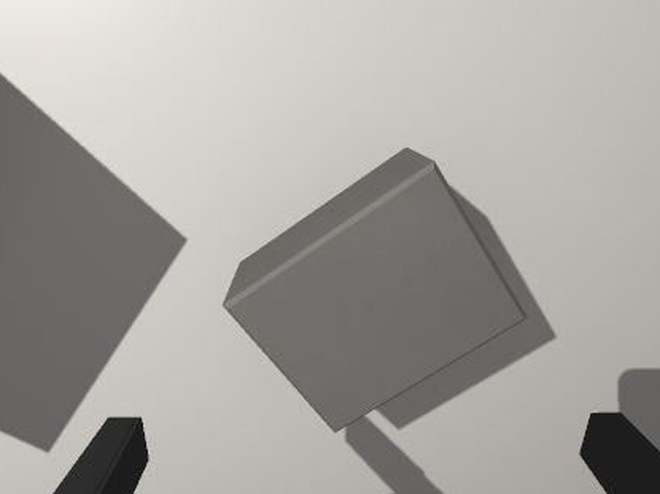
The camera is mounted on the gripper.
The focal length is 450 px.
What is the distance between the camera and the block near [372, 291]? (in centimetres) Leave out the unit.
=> 12
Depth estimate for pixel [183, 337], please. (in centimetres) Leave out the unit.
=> 16
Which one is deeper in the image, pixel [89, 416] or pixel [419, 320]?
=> pixel [89, 416]
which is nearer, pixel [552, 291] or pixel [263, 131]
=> pixel [263, 131]
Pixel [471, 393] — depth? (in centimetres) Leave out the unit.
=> 17
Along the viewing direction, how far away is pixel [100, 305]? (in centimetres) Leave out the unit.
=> 15
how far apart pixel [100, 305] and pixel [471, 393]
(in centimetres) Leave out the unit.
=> 14
